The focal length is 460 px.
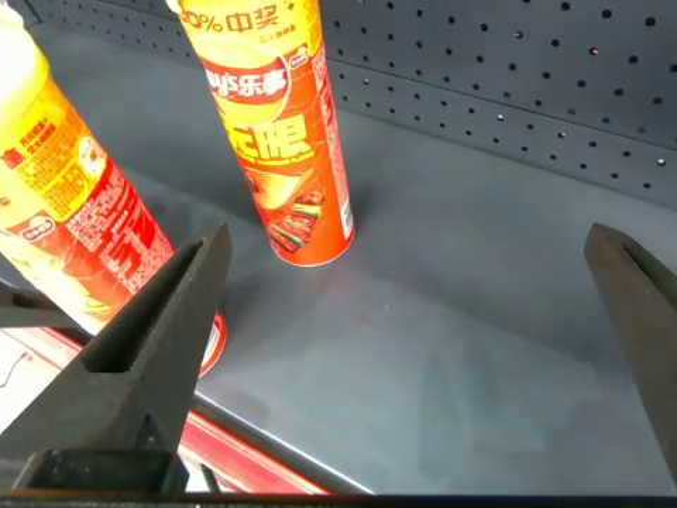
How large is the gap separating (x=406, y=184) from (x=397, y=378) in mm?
166

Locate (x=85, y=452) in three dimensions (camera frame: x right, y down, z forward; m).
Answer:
(-0.034, 0.027, 0.064)

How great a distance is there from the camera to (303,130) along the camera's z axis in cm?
23.7

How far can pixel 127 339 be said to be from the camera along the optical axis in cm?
8.5

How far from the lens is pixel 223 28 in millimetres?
187

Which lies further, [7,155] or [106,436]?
[7,155]

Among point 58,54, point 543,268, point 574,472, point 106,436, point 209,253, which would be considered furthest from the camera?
point 58,54

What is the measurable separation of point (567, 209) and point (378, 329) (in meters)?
0.177

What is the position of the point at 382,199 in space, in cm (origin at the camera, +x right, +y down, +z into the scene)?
(3.6, -4.3, 36.6)

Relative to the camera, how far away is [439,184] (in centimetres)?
37.1

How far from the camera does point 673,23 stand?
0.812 feet

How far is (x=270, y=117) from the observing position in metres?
0.224

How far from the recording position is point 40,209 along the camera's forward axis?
14.8 centimetres

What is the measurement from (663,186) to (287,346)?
29.4 centimetres

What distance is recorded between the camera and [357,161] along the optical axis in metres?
0.396

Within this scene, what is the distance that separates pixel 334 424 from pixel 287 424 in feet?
0.091

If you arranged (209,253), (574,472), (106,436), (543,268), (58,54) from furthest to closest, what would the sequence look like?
1. (58,54)
2. (543,268)
3. (574,472)
4. (209,253)
5. (106,436)

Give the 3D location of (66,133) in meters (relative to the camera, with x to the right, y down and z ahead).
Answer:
(-0.081, -0.036, 0.145)

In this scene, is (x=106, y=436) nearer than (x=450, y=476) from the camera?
Yes

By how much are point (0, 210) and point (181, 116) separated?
347 millimetres

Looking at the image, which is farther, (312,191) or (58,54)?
(58,54)

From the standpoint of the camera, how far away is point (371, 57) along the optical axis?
1.240ft

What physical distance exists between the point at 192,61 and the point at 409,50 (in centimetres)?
26.4
